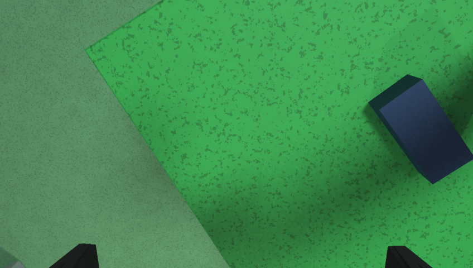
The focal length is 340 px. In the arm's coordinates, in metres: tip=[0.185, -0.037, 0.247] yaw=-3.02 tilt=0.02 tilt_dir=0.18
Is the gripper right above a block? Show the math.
Block: at (421, 128)
Going straight down, the gripper lands at: (247, 110)
Offset right in the picture ~ 0.161 m
Offset up in the picture ~ -0.009 m
Picture right, in the arm's axes = (cos(yaw), sin(yaw)) = (cos(-3.02), sin(-3.02)) = (-0.993, -0.121)
Picture up, in the arm's axes = (-sin(yaw), cos(yaw)) = (0.121, -0.993)
Move = offset right * picture right + offset up * picture up = 0.161 * (-0.993, -0.121) + (-0.009) * (0.121, -0.993) = (-0.161, -0.011) m
Goal = tip + move = (0.185, -0.037) + (-0.161, -0.011) = (0.024, -0.048) m
Distance to move = sqrt((-0.161)**2 + (-0.011)**2) = 0.161 m
Lined up (within 0.02 m)? 0.161 >= 0.02, so no
